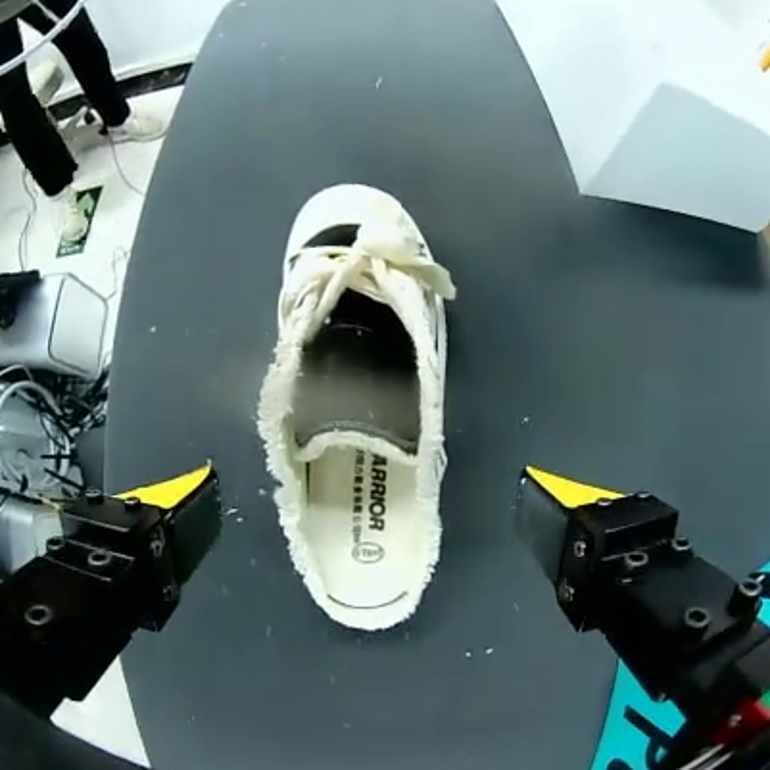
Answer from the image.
Estimate how far from the lens the shoe at (352, 396) is. Answer: 18.0 cm
Estimate how far from the lens the insole at (363, 530) is. Answer: 20.4 cm
How far is the insole at (363, 530) away from the shoe at (352, 396)? Answer: 8.3 cm
Planning a pinch grasp on the shoe at (352, 396): how wide is it? Answer: 7.6 cm
